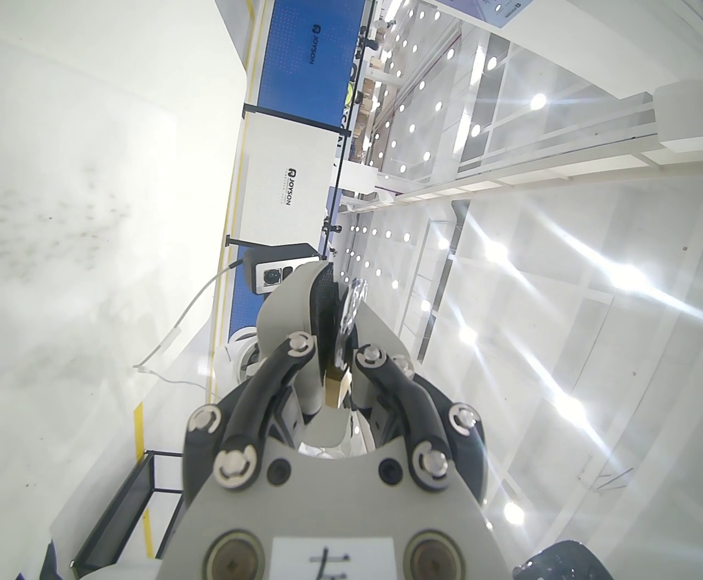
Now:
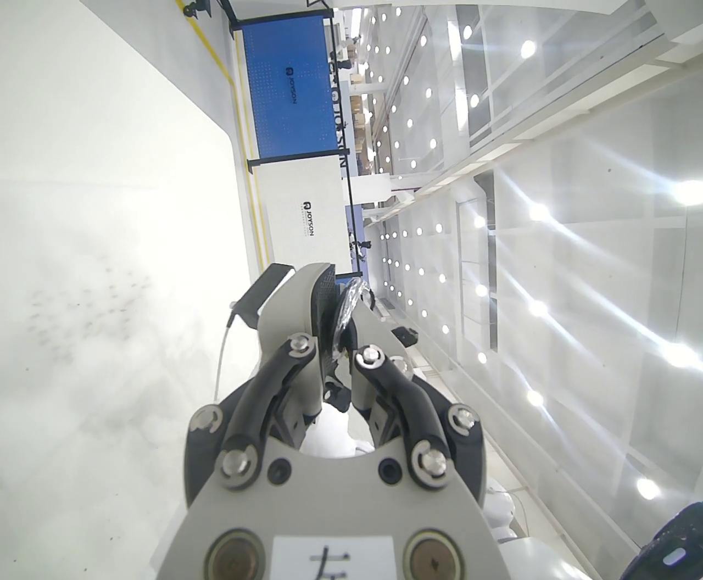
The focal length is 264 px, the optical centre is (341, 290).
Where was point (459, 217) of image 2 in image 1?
[428, 233]
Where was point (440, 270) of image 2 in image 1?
[395, 276]
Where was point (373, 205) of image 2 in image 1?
[353, 195]
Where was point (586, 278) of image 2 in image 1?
[514, 321]
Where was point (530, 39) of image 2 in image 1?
[543, 94]
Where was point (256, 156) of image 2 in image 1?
[253, 102]
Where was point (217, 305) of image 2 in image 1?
[184, 256]
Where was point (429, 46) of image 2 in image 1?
[454, 61]
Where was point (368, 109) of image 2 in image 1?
[377, 98]
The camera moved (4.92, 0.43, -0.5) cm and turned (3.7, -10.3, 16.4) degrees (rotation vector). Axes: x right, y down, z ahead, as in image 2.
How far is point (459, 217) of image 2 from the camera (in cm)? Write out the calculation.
Same point in image 1: (428, 233)
Lens distortion: small
Without the rotation = (428, 233) rotated by (-3.7, 10.3, -16.4) degrees = (463, 217)
Parallax in x = 463 − 459 = 4 px, too small to triangulate
Estimated depth ≈ 550.7 cm
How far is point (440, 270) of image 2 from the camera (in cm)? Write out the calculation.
Same point in image 1: (395, 276)
Lens distortion: small
Without the rotation = (395, 276) rotated by (-3.7, 10.3, -16.4) degrees = (442, 270)
Parallax in x = 442 − 440 = 2 px, too small to triangulate
Estimated depth ≈ 628.0 cm
